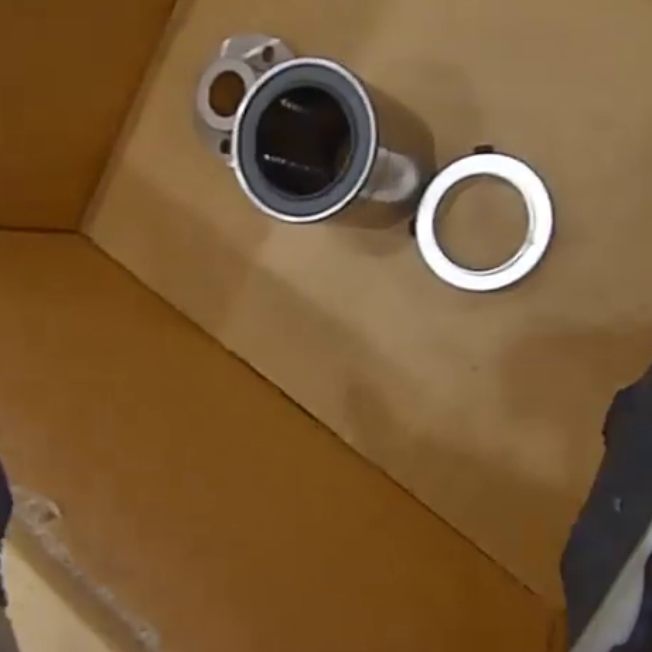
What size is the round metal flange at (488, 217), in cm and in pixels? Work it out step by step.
Actual size ≈ 5.2 cm
Endpoints: (434, 272), (535, 171)
Size in pixels = sqrt((535 - 434)^2 + (272 - 171)^2) = 143 px
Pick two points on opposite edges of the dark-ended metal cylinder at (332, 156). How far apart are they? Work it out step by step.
Actual size ≈ 4.8 cm
Endpoints: (330, 220), (337, 63)
Size in pixels = sqrt((337 - 330)^2 + (220 - 63)^2) = 157 px
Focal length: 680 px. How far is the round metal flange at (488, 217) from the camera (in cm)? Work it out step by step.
Distance = focal length * actual size / size in pixels = 680 * 5.2 / 143 = 24.7 cm
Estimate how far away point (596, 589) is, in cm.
8.6
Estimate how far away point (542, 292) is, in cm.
25.2
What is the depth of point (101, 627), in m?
0.163
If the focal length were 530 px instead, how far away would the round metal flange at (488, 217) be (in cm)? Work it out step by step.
Distance = focal length * actual size / size in pixels = 530 * 5.2 / 143 = 19.3 cm
